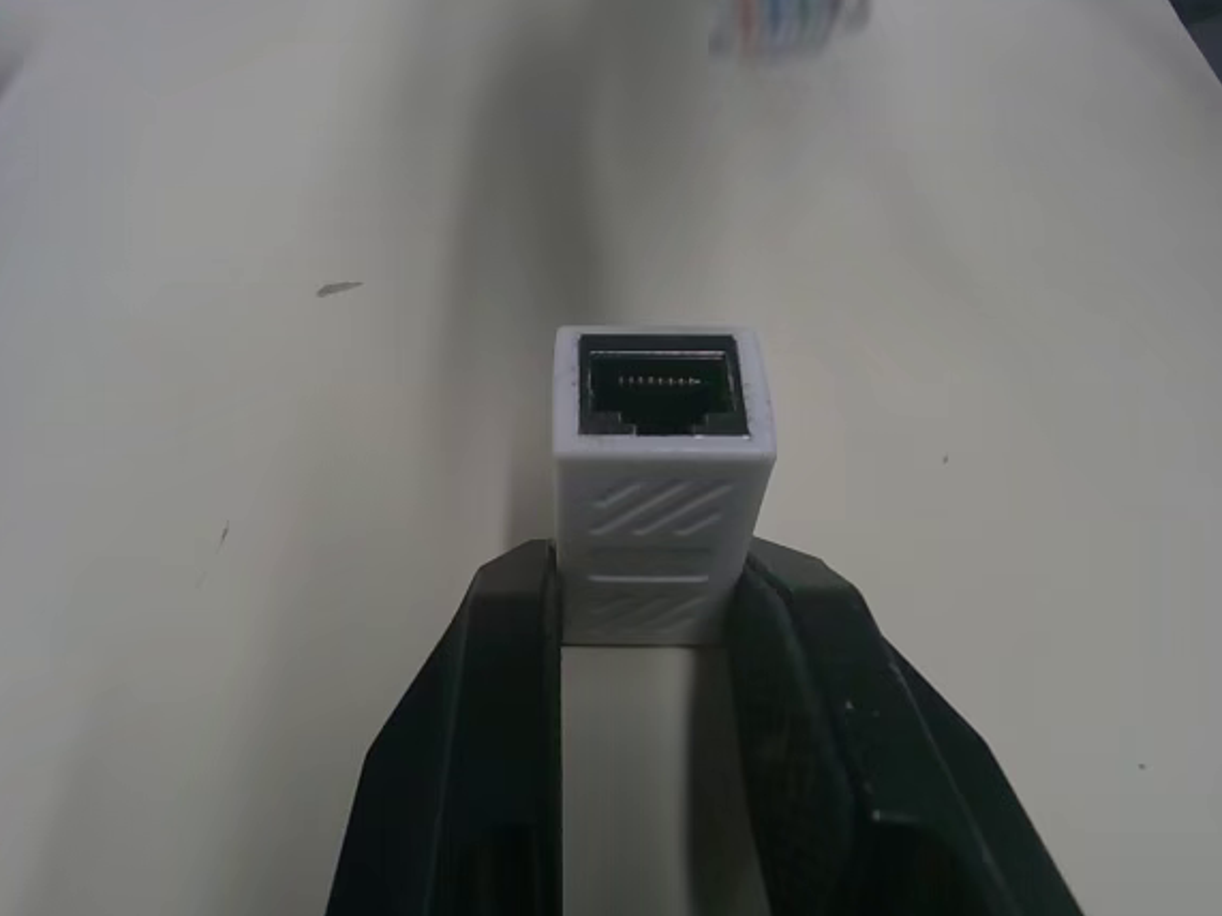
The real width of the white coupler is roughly 19 millimeters.
